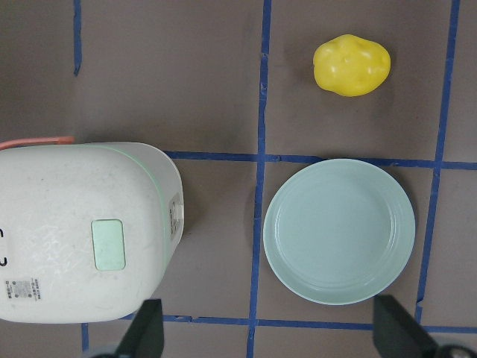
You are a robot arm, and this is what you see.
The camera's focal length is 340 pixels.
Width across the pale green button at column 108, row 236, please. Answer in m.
Roughly 0.026 metres.
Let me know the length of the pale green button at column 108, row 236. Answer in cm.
Roughly 4.5 centimetres.
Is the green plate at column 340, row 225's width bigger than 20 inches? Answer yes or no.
No.
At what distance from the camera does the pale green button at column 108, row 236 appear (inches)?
Roughly 11.6 inches.
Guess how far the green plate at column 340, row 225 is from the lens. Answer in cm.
Roughly 47.6 centimetres.
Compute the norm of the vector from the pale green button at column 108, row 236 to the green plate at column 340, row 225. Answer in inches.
Roughly 12.1 inches.
